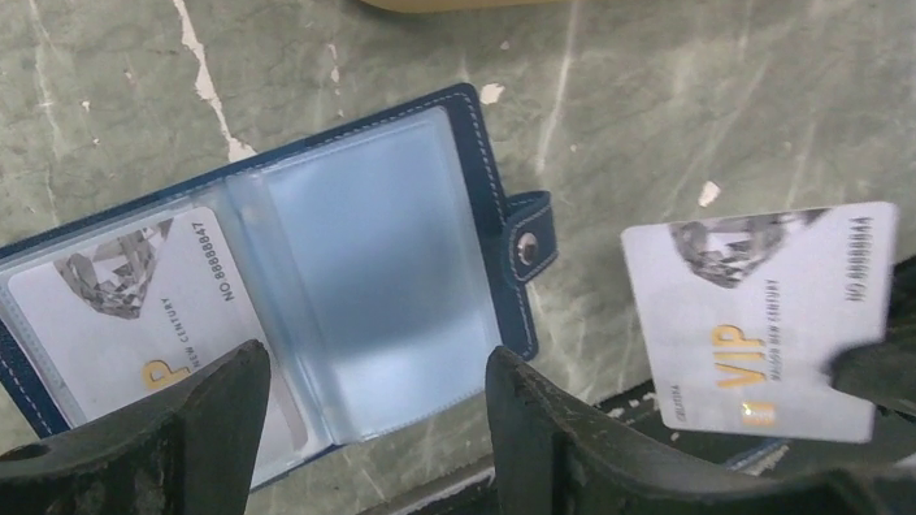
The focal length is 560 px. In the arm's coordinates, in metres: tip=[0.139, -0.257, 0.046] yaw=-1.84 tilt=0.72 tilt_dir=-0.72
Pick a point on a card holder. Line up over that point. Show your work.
Card holder: at (367, 238)
Where the gripper would land: (345, 321)
Offset right in the image: about 0.007 m
Offset up in the image: about 0.027 m
Image right, in the arm's axes = (cos(yaw), sin(yaw)) = (cos(-1.84), sin(-1.84)) = (-0.266, -0.964)
Image up, in the arm's axes = (-sin(yaw), cos(yaw)) = (0.964, -0.266)
Move = offset right * image right + offset up * image up = 0.007 * (-0.266, -0.964) + 0.027 * (0.964, -0.266) = (0.024, -0.014) m
New position = tip + move = (0.139, -0.257) + (0.024, -0.014) = (0.163, -0.271) m
Distance to move = sqrt(0.024^2 + (-0.014)^2) = 0.028 m
Lined up before moving (within 0.02 m)? 0.028 >= 0.02, so no
